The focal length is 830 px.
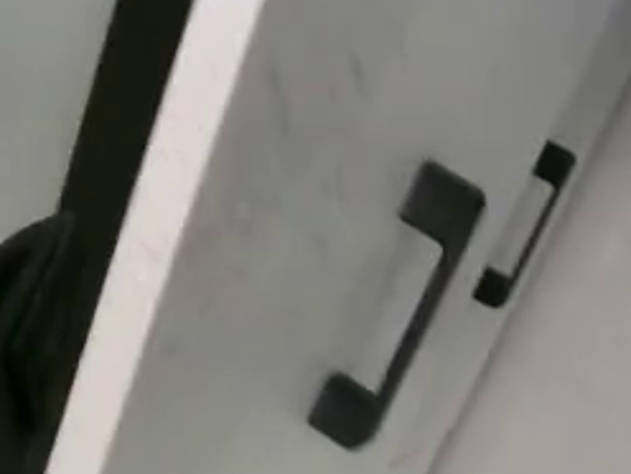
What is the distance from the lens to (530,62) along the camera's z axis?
29.7 centimetres

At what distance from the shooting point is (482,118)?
0.948ft

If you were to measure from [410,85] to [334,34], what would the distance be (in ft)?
0.137

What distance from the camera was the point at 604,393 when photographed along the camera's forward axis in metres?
0.655

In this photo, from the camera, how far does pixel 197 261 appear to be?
21.3cm

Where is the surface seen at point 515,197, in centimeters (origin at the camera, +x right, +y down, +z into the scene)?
(8.4, -1.6, 34.9)

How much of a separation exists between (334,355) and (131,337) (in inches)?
3.62

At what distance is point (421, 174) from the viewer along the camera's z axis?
273mm

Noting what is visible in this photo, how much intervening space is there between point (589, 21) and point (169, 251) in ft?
0.657

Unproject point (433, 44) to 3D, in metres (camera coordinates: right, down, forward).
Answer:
(0.035, -0.055, 0.245)

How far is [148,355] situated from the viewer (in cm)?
21.8

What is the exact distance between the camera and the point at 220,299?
22.7 centimetres

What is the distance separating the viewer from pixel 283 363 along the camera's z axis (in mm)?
265

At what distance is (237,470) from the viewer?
27.9 centimetres

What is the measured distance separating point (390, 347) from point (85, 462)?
13.0cm

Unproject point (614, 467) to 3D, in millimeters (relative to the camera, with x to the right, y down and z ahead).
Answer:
(240, 184, 653)
